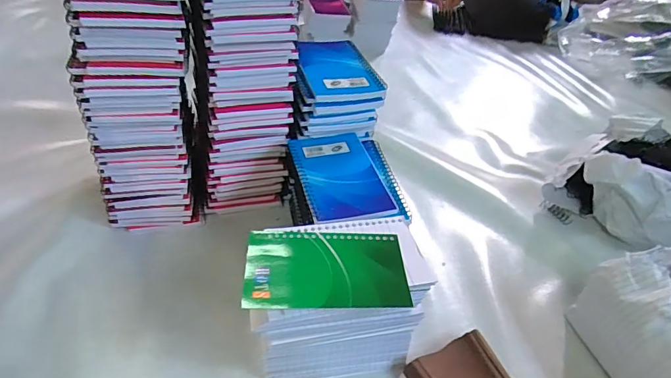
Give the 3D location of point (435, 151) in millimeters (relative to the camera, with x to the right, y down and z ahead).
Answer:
(156, -58, 710)

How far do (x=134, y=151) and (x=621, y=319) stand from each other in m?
0.50

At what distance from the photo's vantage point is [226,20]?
1.400 ft

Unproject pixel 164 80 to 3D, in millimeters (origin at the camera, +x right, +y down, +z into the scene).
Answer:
(-162, -103, 433)

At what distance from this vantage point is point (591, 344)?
1.490 feet

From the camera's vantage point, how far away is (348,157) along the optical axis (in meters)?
0.50

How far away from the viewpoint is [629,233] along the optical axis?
57.7 cm

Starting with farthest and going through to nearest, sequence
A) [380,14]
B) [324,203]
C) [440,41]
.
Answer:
[440,41] > [380,14] > [324,203]

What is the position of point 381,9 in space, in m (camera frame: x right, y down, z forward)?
(0.097, -0.376, 0.960)

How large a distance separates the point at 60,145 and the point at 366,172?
1.533 ft

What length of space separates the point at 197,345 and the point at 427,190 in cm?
35.8

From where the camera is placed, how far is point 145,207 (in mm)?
529

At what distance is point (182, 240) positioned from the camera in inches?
21.15

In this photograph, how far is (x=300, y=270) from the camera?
1.221 feet

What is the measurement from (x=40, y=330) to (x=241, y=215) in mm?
238

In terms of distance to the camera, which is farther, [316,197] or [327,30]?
[327,30]

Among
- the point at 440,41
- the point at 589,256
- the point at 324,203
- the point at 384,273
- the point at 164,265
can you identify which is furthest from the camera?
the point at 440,41

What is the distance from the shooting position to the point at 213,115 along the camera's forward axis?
47.7 cm

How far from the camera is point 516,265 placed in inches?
21.48

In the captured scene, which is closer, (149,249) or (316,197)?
(316,197)

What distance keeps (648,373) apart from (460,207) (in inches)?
11.10

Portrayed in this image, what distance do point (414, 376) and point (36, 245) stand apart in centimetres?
44.1

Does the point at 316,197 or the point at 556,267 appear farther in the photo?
the point at 556,267
